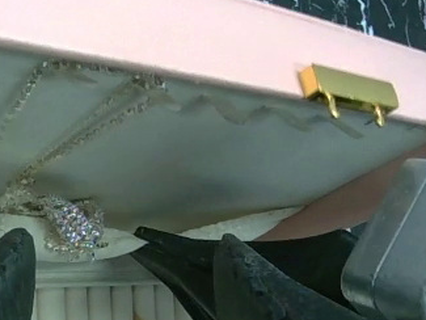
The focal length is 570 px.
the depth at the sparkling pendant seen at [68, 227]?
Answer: It's roughly 230 millimetres from the lens.
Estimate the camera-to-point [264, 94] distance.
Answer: About 148 millimetres from the camera.
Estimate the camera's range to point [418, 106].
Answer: I'd estimate 183 millimetres.
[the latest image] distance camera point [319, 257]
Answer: The camera is 192 millimetres from point [319, 257].
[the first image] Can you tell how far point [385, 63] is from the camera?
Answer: Around 178 millimetres.
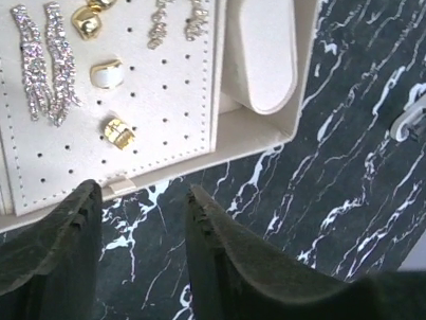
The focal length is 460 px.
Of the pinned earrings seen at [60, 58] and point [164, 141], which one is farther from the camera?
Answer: My answer is point [164, 141].
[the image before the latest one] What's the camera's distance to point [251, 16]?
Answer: 150 millimetres from the camera.
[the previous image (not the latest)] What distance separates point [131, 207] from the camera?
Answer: 259 millimetres, roughly.
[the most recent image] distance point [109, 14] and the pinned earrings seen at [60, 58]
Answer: Looks like 26 millimetres.
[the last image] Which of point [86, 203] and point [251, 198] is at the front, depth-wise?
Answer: The nearer one is point [86, 203].
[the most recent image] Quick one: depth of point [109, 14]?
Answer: 173 millimetres from the camera.
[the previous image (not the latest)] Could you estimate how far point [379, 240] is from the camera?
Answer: 139 millimetres or so.
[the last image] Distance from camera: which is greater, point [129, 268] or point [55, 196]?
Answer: The more distant is point [129, 268].
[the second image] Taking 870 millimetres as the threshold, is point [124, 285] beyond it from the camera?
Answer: no
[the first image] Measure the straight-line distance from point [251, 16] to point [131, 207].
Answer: ~132 millimetres
